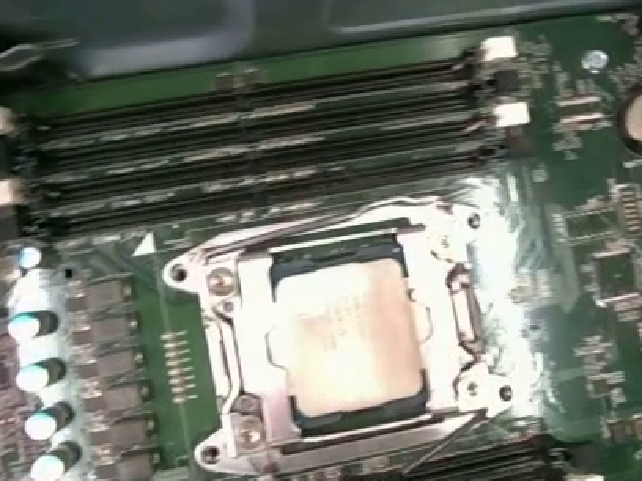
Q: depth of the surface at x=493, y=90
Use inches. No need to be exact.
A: 8 inches
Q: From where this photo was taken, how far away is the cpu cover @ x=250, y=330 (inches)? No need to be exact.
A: 7 inches
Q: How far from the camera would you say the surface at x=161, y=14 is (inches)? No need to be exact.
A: 7 inches
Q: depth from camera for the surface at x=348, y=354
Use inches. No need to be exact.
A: 7 inches
